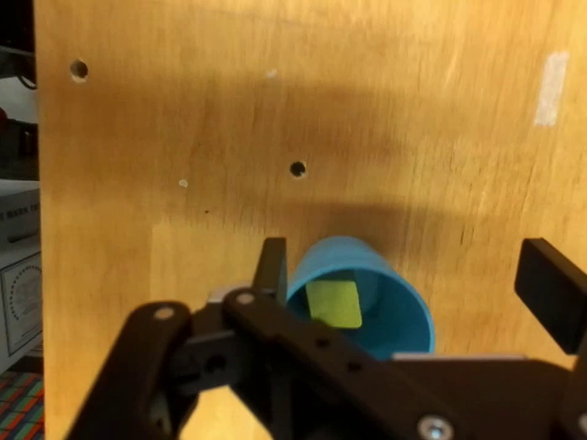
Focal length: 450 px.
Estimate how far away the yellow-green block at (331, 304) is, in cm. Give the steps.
Real size ≈ 2.5 cm
Opposite edges: (309, 304), (359, 304)
Apparent size = 359 - 309 = 50 px
Distance = focal length × real size / apparent size = 450 × 2.5 / 50 = 22.5 cm
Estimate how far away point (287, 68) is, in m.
0.248
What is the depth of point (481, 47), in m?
0.250
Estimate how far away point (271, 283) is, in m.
0.125
